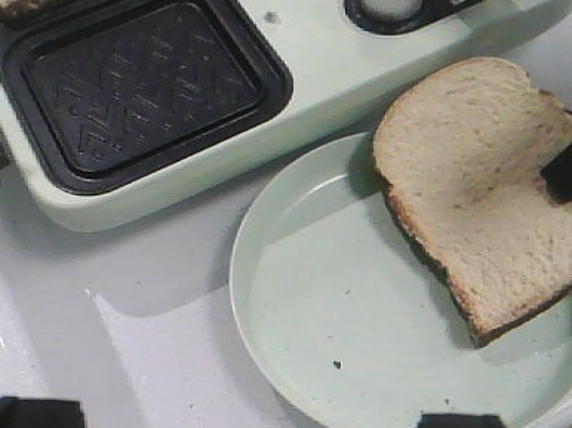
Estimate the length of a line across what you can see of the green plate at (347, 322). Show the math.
Real size ≈ 17.7 cm
Edge pixels: (246, 216), (548, 410)
Size in the image = √((548 − 246)² + (410 − 216)²) = 359 px
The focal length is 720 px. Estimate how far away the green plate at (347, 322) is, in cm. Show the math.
Depth = focal length × real size ÷ size in the image = 720 × 17.7 ÷ 359 = 35.5 cm
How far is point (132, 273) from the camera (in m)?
0.400
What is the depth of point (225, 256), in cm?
40.3
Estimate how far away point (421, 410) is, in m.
0.351
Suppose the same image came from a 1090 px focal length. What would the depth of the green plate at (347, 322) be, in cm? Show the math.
Depth = focal length × real size ÷ size in the image = 1090 × 17.7 ÷ 359 = 53.7 cm
